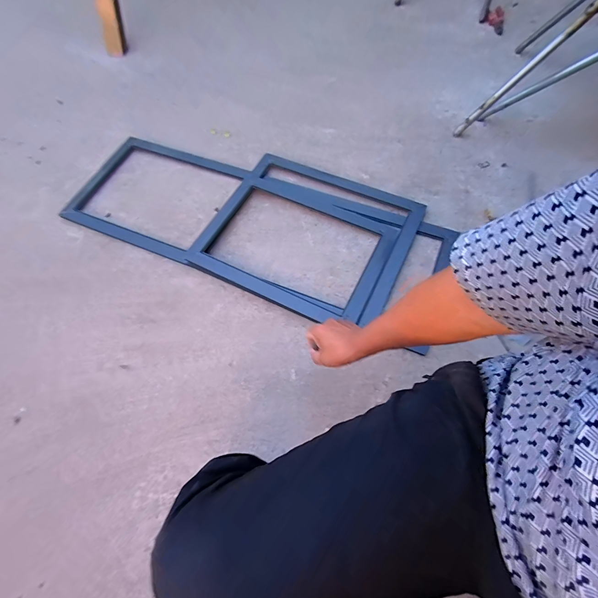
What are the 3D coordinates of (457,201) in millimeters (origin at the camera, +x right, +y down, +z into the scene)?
(470, -289, 962)

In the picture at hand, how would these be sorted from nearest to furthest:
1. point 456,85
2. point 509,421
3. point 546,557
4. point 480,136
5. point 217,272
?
point 546,557 < point 509,421 < point 217,272 < point 480,136 < point 456,85

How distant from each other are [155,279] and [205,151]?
0.509 metres

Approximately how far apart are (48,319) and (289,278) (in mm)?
632

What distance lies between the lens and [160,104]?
3.826ft

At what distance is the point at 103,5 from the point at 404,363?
1711 millimetres

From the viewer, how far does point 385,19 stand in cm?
135.0

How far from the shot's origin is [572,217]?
19.3 cm

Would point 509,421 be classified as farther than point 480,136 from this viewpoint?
No

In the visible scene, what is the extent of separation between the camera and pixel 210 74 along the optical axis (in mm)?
1242

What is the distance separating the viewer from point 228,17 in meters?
1.380

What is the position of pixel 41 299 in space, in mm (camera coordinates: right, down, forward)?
(-687, 1, 865)

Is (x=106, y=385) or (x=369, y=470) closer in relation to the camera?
(x=369, y=470)

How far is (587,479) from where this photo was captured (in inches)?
8.03

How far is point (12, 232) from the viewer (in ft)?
3.214

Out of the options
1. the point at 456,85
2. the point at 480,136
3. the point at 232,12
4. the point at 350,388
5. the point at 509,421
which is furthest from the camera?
the point at 232,12

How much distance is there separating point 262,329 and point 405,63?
1.172 meters

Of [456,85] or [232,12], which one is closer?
[456,85]

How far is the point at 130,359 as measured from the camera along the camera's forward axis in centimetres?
79.8

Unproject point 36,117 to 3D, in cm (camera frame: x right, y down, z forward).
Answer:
(-95.1, -65.9, 117.5)

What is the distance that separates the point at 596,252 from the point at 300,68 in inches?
54.90

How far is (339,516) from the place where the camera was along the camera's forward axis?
12.50 inches

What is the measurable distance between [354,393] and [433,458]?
0.420 metres
